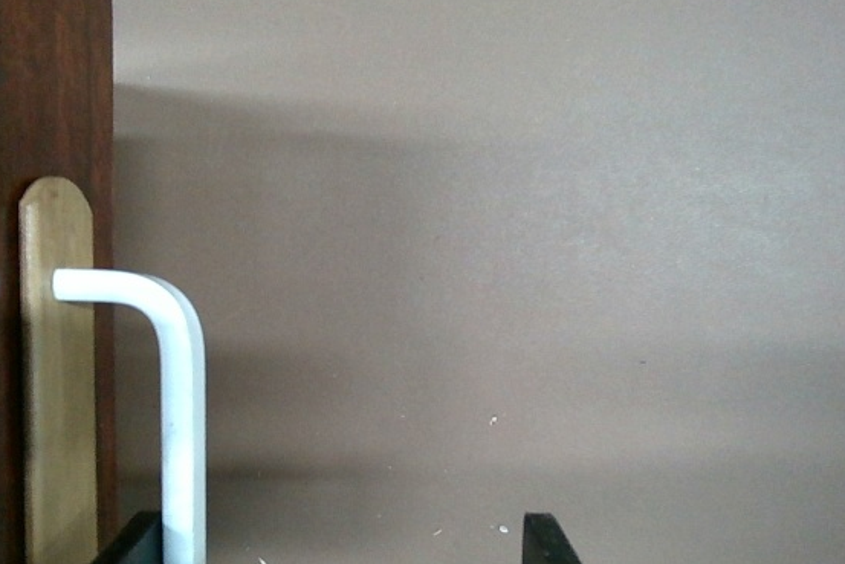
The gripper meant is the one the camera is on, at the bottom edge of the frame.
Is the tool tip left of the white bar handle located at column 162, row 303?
no
